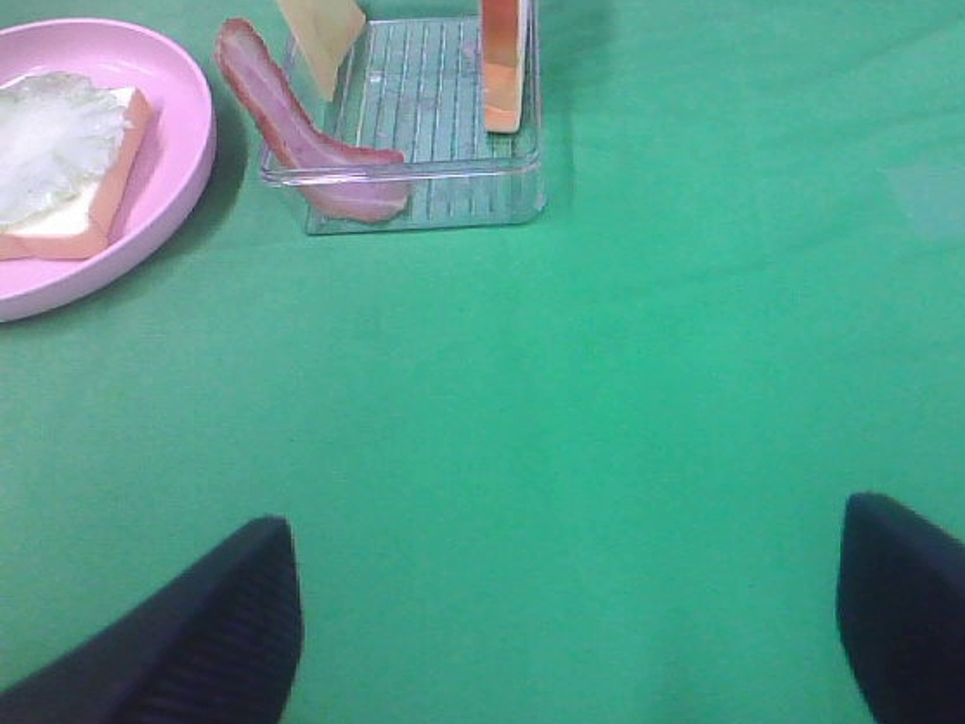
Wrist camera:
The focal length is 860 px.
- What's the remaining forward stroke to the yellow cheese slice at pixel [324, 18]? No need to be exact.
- Roughly 412 mm.
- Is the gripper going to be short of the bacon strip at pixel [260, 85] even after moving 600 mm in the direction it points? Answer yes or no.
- No.
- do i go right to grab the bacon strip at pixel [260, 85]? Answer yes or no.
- No.
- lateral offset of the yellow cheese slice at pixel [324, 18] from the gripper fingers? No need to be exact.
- 117 mm to the left.
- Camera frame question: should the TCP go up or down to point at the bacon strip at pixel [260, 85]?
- Up.
